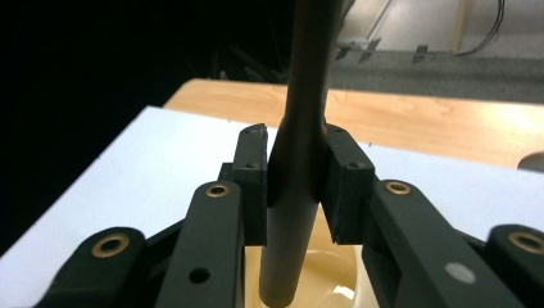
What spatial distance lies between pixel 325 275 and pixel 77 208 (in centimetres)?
36.2

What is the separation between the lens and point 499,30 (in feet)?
4.218

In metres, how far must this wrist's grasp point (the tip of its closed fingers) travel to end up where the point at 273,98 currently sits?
0.340

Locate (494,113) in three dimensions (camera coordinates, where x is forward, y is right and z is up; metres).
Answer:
(0.296, 0.239, 0.043)

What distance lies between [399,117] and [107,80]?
3.209ft

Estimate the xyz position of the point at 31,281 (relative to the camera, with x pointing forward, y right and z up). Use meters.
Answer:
(0.336, -0.291, -0.155)

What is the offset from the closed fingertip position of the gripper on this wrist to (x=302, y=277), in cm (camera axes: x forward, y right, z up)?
(12.1, 1.7, -9.8)

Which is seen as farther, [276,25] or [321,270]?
[276,25]

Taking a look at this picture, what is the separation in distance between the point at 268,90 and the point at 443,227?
16.36 inches

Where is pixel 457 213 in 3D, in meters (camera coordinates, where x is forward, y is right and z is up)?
(0.229, 0.154, -0.050)

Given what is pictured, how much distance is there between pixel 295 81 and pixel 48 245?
439 millimetres

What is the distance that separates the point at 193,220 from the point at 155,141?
1.319ft

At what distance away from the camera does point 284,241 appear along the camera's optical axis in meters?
0.104

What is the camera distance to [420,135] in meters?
0.309

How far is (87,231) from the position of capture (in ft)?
1.174

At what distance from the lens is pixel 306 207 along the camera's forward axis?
0.317 feet

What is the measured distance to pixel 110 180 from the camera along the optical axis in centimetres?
40.9

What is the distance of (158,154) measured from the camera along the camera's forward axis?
1.344ft

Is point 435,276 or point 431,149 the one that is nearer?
point 435,276

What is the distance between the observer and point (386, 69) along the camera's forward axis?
1.382 m

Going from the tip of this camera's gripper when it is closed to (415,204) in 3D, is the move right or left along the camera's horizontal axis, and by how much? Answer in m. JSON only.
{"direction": "right", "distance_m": 0.027}

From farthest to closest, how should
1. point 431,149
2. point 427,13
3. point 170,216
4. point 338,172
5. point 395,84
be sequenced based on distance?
1. point 427,13
2. point 395,84
3. point 170,216
4. point 431,149
5. point 338,172

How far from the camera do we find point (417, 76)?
128.5 centimetres

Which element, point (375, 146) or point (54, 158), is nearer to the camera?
point (375, 146)

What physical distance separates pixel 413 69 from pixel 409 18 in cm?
46.7

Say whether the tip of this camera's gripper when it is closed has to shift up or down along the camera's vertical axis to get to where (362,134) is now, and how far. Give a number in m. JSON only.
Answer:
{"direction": "up", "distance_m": 0.030}

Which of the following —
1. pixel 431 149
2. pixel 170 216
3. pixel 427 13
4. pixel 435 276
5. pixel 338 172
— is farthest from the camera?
pixel 427 13
